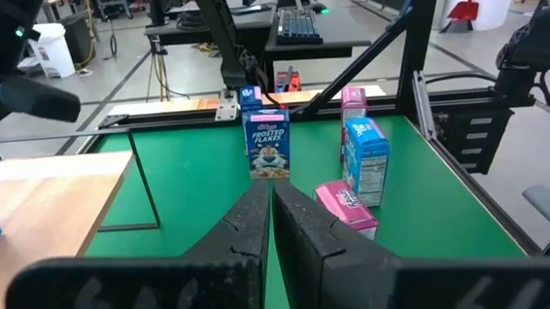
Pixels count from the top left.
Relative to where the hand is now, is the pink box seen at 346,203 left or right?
right
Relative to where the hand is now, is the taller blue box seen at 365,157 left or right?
right
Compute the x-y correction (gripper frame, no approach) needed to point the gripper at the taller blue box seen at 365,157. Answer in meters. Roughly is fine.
0.16 right, 0.12 down
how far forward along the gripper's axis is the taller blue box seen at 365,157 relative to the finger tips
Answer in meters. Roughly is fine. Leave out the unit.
0.30
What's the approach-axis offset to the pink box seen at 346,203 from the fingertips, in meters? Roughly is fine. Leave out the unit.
0.19
